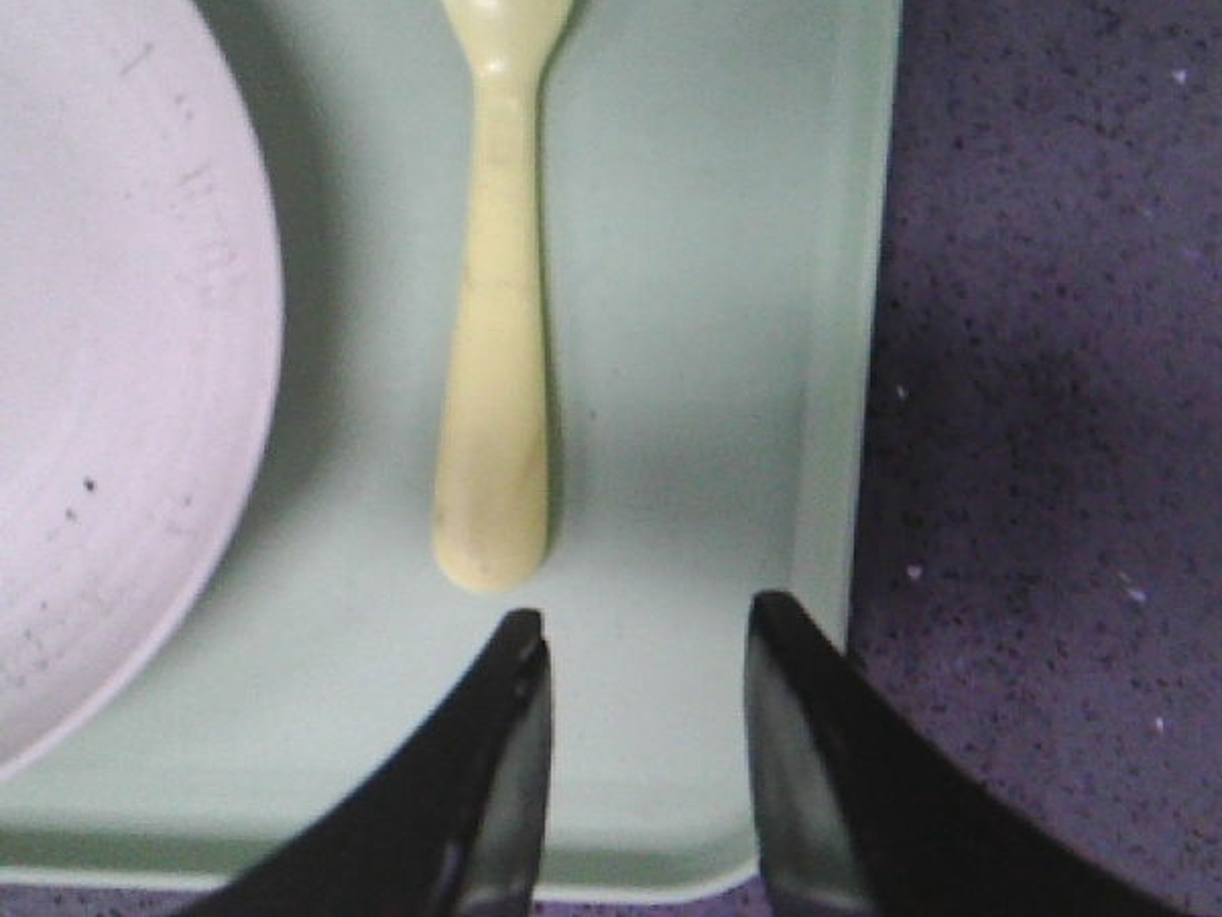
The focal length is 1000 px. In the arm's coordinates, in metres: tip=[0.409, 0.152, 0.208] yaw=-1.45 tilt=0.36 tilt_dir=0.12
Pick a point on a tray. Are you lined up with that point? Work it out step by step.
Tray: pixel (716, 112)
Spot straight below the gripper: (665, 562)
Offset right in the picture ~ 0.012 m
Offset up in the picture ~ 0.092 m
Picture right, in the arm's axes = (cos(yaw), sin(yaw)) = (cos(-1.45), sin(-1.45)) = (0.121, -0.993)
Picture up, in the arm's axes = (-sin(yaw), cos(yaw)) = (0.993, 0.121)
Move = offset right * picture right + offset up * picture up = 0.012 * (0.121, -0.993) + 0.092 * (0.993, 0.121) = (0.093, -0.001) m
New position = tip + move = (0.409, 0.152) + (0.093, -0.001) = (0.502, 0.151) m
Length of the move = sqrt(0.093**2 + (-0.001)**2) = 0.093 m
Lined up (within 0.02 m)? 0.093 >= 0.02, so no
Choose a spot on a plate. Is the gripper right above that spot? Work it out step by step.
Plate: pixel (137, 236)
Spot straight below the gripper: (665, 562)
Offset right in the picture ~ -0.100 m
Offset up in the picture ~ 0.067 m
Picture right, in the arm's axes = (cos(yaw), sin(yaw)) = (cos(-1.45), sin(-1.45)) = (0.121, -0.993)
Picture up, in the arm's axes = (-sin(yaw), cos(yaw)) = (0.993, 0.121)
Move = offset right * picture right + offset up * picture up = -0.100 * (0.121, -0.993) + 0.067 * (0.993, 0.121) = (0.054, 0.107) m
New position = tip + move = (0.409, 0.152) + (0.054, 0.107) = (0.463, 0.259) m
Length of the move = sqrt(0.054**2 + 0.107**2) = 0.120 m
Lined up (within 0.02 m)? 0.120 >= 0.02, so no
